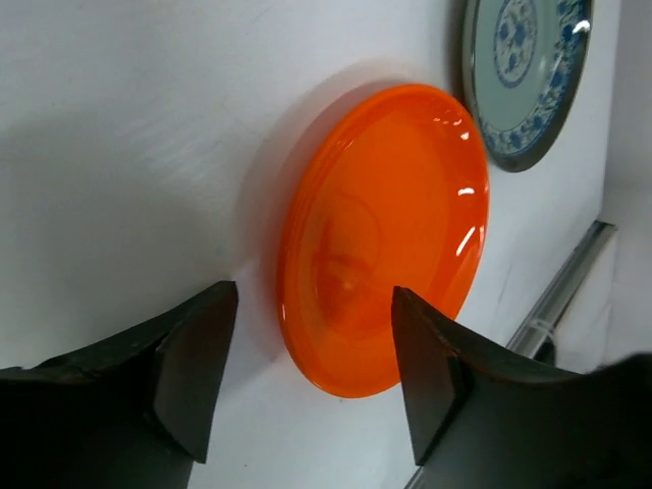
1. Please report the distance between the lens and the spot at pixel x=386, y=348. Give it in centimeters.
22.5 centimeters
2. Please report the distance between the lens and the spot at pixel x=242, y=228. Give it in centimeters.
15.0 centimeters
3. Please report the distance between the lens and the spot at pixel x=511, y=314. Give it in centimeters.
35.9 centimeters
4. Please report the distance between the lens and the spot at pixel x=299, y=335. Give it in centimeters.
16.6 centimeters
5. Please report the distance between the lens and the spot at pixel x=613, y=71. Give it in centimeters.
39.3 centimeters
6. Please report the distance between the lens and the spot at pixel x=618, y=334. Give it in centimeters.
60.7 centimeters
